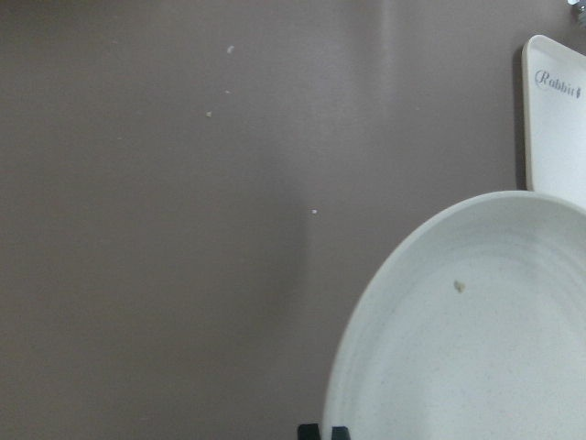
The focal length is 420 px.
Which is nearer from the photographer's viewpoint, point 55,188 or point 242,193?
point 55,188

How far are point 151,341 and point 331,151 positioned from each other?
0.684ft

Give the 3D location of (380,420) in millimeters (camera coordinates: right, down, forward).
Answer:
(39, 88, 189)

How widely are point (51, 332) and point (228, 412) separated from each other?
0.13m

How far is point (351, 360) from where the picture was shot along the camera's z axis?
0.18 meters

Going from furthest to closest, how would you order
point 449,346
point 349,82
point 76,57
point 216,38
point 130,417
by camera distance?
point 349,82, point 216,38, point 76,57, point 130,417, point 449,346

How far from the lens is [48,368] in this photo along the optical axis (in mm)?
258

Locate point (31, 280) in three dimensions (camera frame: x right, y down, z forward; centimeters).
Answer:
(-16.1, 3.6, 26.1)

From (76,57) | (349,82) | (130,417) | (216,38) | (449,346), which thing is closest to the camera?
(449,346)

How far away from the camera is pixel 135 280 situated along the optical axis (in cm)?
28.6

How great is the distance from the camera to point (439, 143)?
424 mm

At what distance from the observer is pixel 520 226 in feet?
0.67

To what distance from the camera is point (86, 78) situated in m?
0.29

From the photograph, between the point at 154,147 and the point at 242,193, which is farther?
the point at 242,193

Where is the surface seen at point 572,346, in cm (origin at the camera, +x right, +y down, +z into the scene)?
(14.1, 6.3, 21.3)

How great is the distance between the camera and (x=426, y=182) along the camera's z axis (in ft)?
1.34

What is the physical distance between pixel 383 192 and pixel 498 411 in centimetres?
22.0

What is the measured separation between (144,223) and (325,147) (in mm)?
163

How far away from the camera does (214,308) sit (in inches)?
12.02

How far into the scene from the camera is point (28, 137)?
0.27 m

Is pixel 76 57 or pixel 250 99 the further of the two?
pixel 250 99

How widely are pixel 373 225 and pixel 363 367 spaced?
0.658 feet
